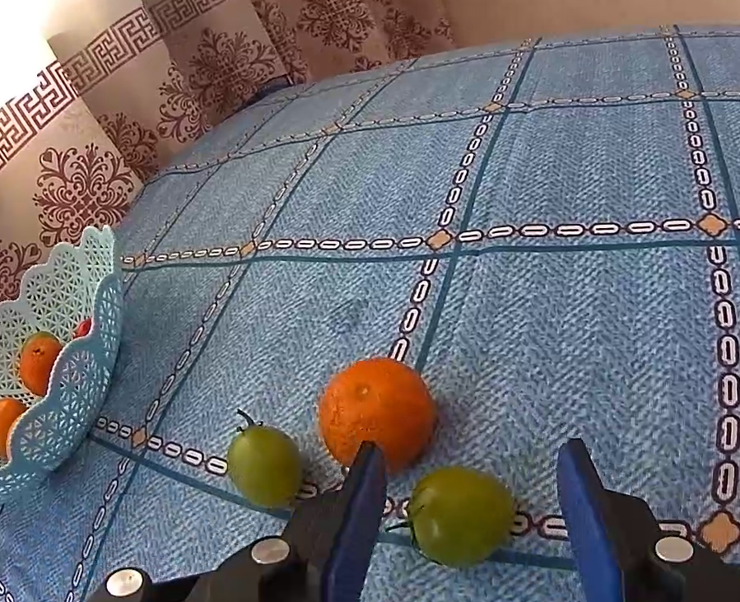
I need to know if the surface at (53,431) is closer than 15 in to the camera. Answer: Yes
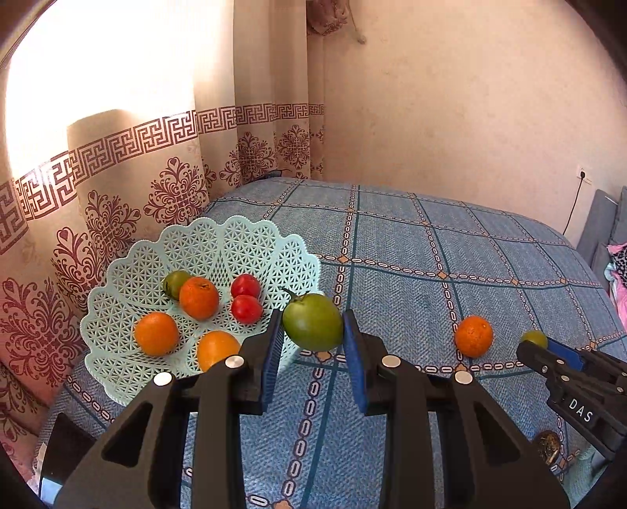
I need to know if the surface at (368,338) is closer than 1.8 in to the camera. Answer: No
